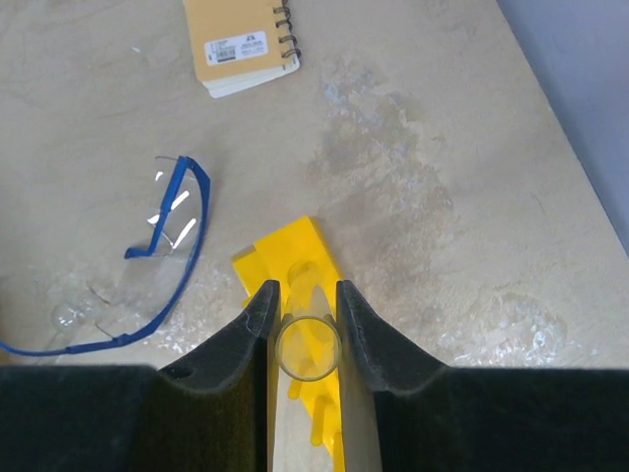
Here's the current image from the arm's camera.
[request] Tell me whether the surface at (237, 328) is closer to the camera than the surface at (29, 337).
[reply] yes
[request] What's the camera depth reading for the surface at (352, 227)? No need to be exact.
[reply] Roughly 14 inches.
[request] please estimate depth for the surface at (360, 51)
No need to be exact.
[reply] Somewhere near 14 inches.
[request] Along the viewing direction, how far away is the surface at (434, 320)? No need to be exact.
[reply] I'd estimate 14 inches.
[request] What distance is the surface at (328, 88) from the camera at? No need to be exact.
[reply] It's about 14 inches away.
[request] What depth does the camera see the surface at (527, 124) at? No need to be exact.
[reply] Maybe 14 inches.
